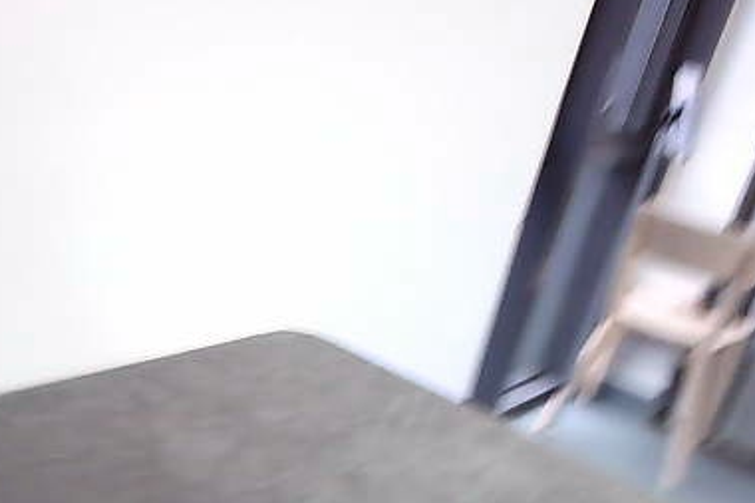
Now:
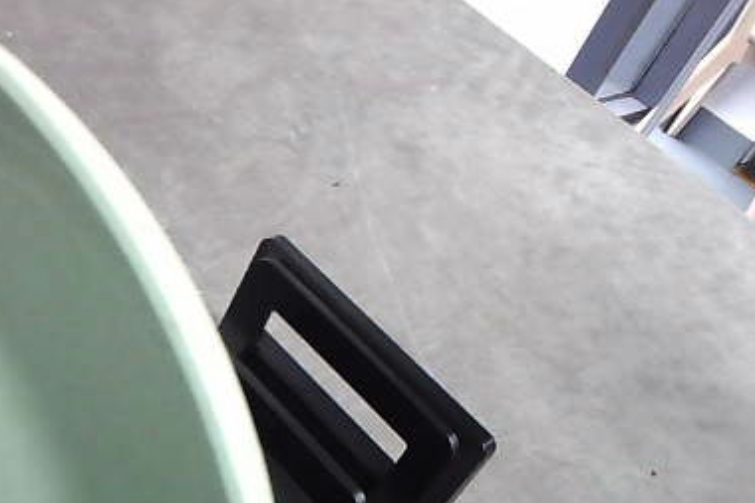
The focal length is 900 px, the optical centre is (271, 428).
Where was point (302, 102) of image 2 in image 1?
[268, 460]
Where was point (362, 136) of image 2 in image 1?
[317, 476]
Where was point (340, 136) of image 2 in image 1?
[301, 479]
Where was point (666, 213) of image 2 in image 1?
[559, 489]
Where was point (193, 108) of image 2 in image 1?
[192, 481]
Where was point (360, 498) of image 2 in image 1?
out of view
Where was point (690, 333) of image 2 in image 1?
out of view
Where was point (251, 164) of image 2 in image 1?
out of view
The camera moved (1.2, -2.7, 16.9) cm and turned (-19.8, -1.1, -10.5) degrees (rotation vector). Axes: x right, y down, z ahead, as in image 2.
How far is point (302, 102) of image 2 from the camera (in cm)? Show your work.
Match in image 1: (268, 460)
Lens distortion: small
With the camera's turn undone = (268, 460) rotated by (19.8, 1.1, 10.5) degrees = (309, 142)
Disparity in y = 142 - 102 = 40 px
Pixels from centre = 142 - 428 = -286 px
Depth = (focal length * move down - pixels from centre * move ahead) / disparity = (900 * (-2.7) - (-286) * 16.9) / 40 = (-2430 - (-4833.4)) / 40 = 2403.4 / 40 = 60.1 cm
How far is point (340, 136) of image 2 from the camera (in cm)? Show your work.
Match in image 1: (301, 479)
Lens distortion: small
With the camera's turn undone = (301, 479) rotated by (19.8, 1.1, 10.5) degrees = (339, 169)
Disparity in y = 169 - 136 = 33 px
Pixels from centre = 169 - 428 = -259 px
Depth = (focal length * move down - pixels from centre * move ahead) / disparity = (900 * (-2.7) - (-259) * 16.9) / 33 = (-2430 - (-4377.1)) / 33 = 1947.1 / 33 = 59.0 cm
